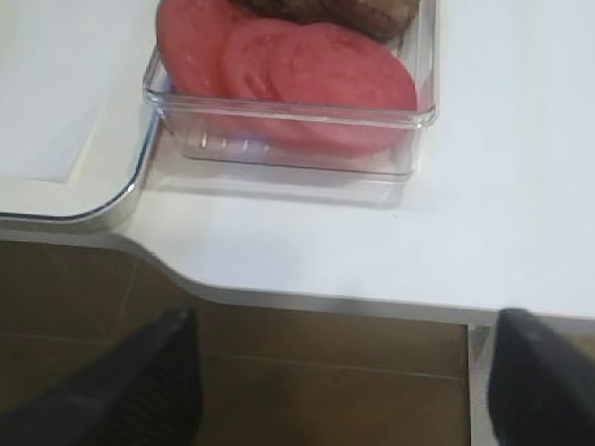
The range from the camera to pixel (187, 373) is 11.4 centimetres.
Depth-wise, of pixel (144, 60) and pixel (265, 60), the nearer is pixel (265, 60).
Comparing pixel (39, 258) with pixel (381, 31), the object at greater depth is pixel (39, 258).
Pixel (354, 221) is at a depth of 30.7 centimetres.
